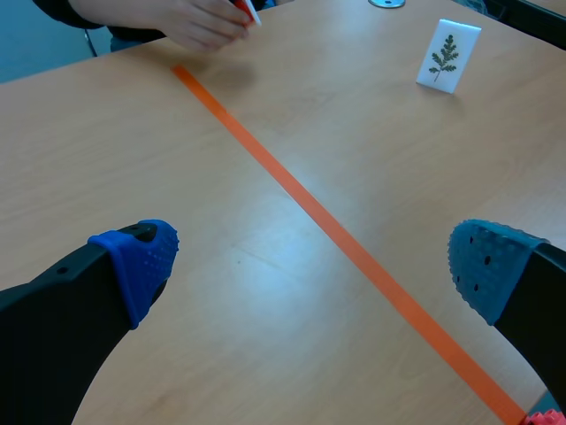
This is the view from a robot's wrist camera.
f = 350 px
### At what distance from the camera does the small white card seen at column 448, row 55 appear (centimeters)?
48.9 centimeters.

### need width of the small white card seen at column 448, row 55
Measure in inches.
2.3 inches.

